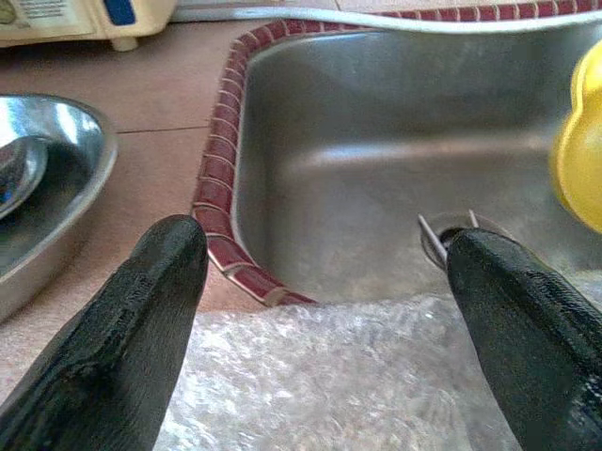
Prompt: Looking at this photo, what's the depth of the surface at (299,343) in meters?
Response: 0.095 m

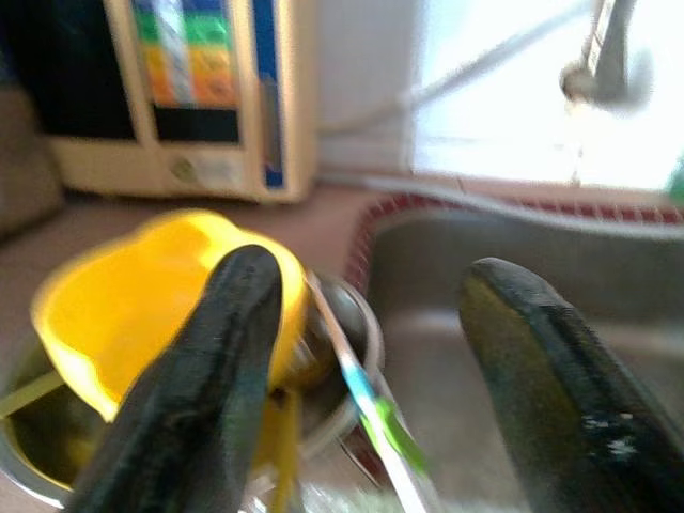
Prompt: Looking at this photo, what's the depth of the surface at (137,113) in meters?
Response: 0.342 m

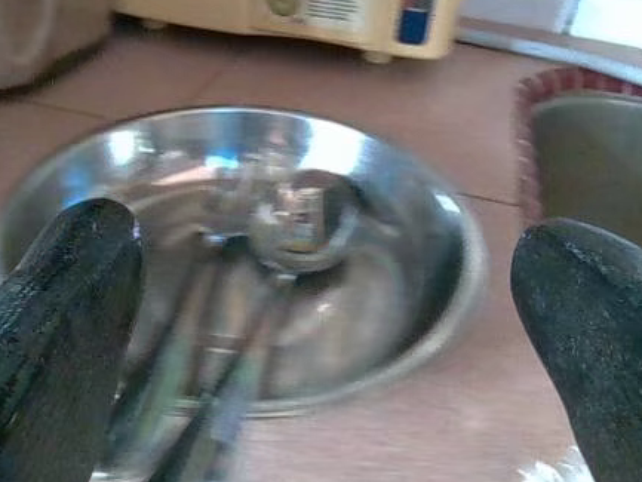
Prompt: Looking at this photo, what's the depth of the surface at (286,205) in meters?
Response: 0.246 m

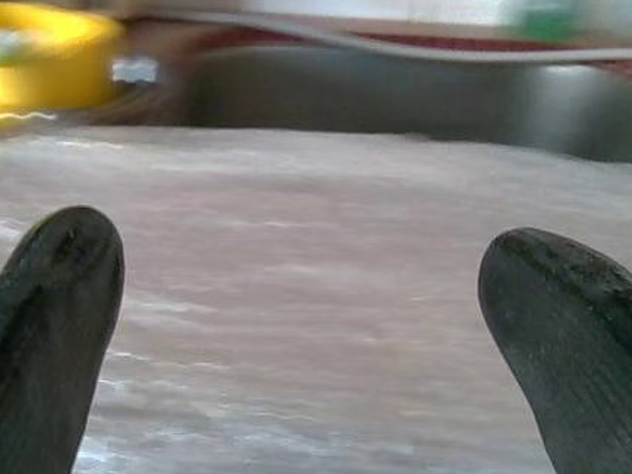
Prompt: Looking at this photo, what's the depth of the surface at (331,265) in meters?
Response: 0.214 m

